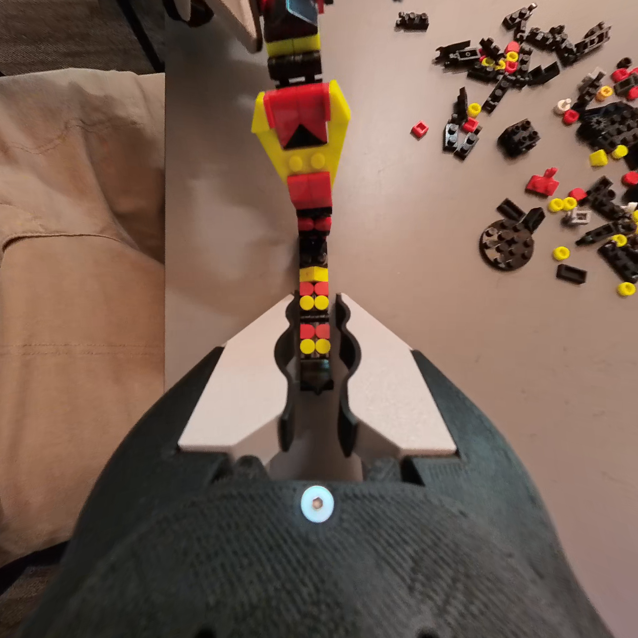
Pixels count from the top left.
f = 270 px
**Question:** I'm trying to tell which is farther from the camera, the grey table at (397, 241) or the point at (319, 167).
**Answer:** The grey table at (397, 241)

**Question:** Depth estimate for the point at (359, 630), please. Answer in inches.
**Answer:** 1.5 in

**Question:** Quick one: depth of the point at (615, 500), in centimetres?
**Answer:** 14.8 cm

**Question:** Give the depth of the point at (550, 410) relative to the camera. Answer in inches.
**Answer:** 6.1 in

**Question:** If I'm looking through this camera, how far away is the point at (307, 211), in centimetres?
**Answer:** 12.1 cm

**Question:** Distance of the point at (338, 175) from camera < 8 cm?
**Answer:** No

